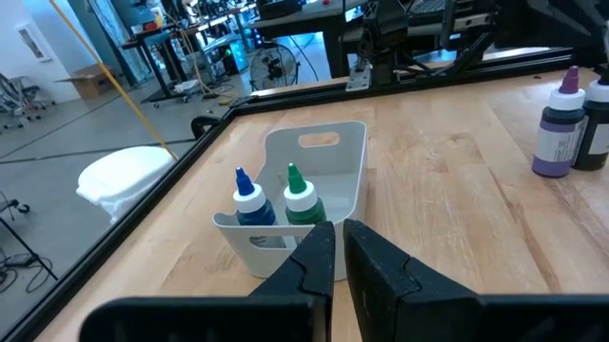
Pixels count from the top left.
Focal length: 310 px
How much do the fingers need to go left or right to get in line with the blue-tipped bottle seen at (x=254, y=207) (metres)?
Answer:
0.058 m left.
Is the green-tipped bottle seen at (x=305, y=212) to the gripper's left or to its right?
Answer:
Left.
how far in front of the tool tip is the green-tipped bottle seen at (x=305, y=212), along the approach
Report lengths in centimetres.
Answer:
Approx. 14.2 cm.
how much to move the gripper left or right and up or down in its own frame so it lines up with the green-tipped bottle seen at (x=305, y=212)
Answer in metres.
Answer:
0.012 m left / 0.065 m down.
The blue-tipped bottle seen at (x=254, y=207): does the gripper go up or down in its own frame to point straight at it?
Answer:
Down.
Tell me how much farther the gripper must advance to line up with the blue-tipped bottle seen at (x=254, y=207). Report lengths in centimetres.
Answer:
Approx. 15.6 cm.
